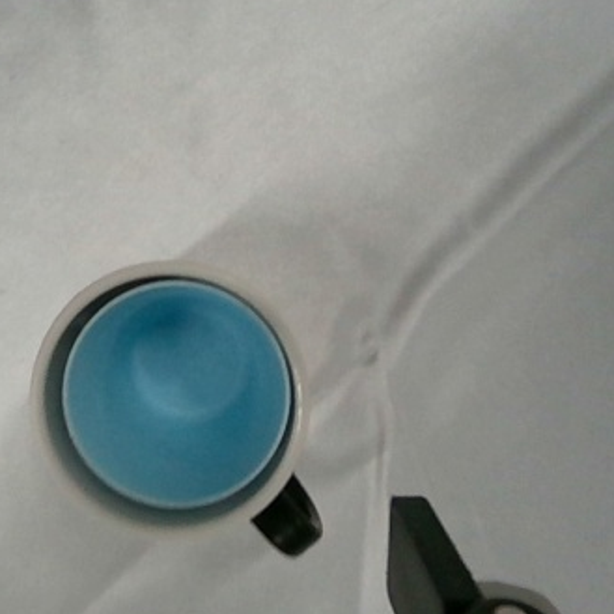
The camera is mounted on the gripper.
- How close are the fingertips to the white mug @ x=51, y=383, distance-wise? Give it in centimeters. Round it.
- approximately 10 centimeters
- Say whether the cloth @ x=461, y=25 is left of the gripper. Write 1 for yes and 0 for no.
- 0
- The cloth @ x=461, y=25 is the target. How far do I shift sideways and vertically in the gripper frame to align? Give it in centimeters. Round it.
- 12 centimeters to the right and 15 centimeters up
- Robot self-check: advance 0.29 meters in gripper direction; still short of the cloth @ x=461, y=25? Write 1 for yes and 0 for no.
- 0
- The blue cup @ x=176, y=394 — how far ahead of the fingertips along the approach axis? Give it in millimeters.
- approximately 96 millimeters
